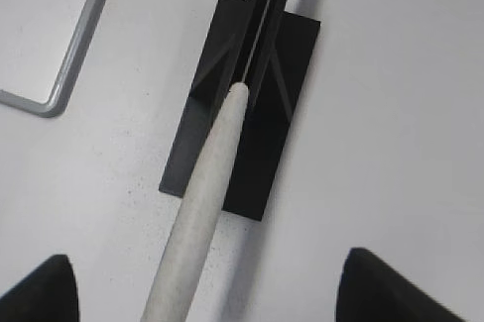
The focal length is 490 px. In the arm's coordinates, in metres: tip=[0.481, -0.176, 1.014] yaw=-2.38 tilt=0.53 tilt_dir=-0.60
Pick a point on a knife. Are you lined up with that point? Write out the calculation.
Knife: at (189, 226)
Where the gripper would land: (243, 253)
Offset right in the picture ≈ -0.017 m
Offset up in the picture ≈ 0.018 m
Picture right, in the arm's axes = (cos(yaw), sin(yaw)) = (cos(-2.38), sin(-2.38)) = (-0.724, -0.690)
Picture up, in the arm's axes = (-sin(yaw), cos(yaw)) = (0.690, -0.724)
Move = offset right * picture right + offset up * picture up = -0.017 * (-0.724, -0.690) + 0.018 * (0.690, -0.724) = (0.025, -0.001) m
New position = tip + move = (0.481, -0.176) + (0.025, -0.001) = (0.506, -0.177) m
Distance to move = sqrt(0.025^2 + (-0.001)^2) = 0.025 m
Lined up (within 0.02 m)? 0.025 >= 0.02, so no
